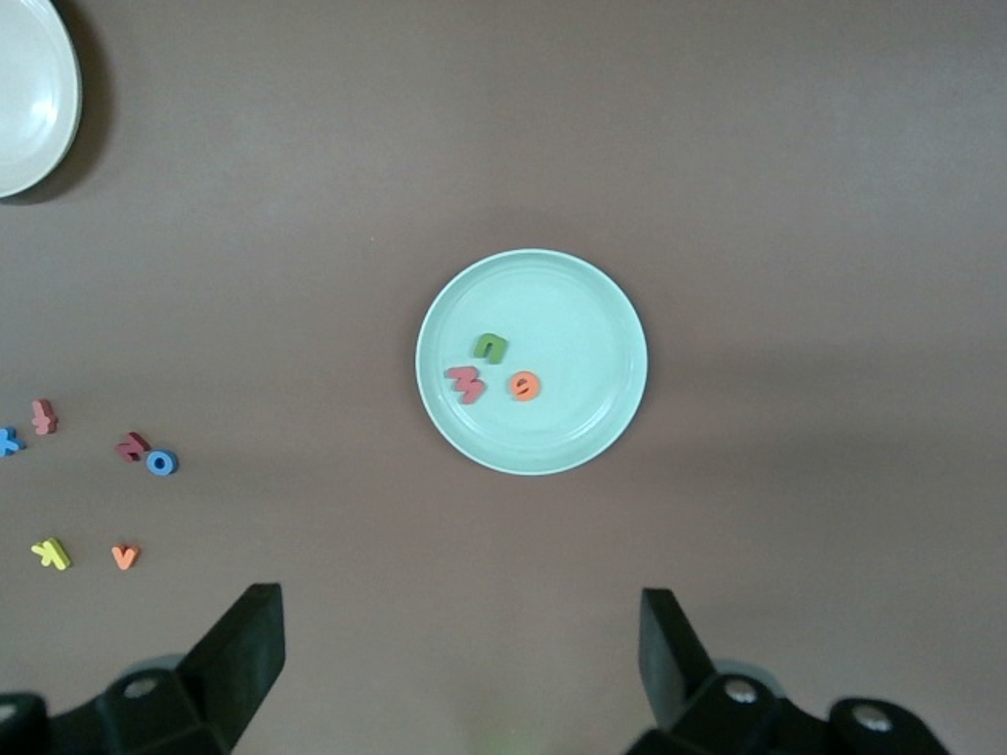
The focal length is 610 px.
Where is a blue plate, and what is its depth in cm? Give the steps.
Location: (571, 329)
Opposite edges: (416, 361), (645, 361)
Span in pixels = 645 - 416 = 229 px
Actual span: about 19.8 cm
Depth = focal length * actual span / span in pixels = 610 * 19.8 / 229 = 52.7 cm
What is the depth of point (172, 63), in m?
0.506
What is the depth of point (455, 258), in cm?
53.1
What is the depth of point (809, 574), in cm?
58.0
